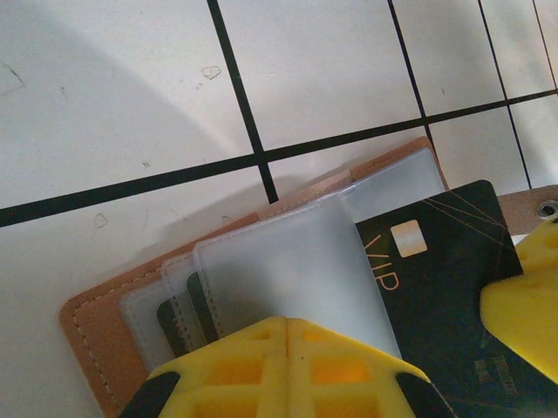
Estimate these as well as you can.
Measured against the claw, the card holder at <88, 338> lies left.
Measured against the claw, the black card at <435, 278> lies right.
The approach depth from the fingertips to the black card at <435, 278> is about 2 centimeters.
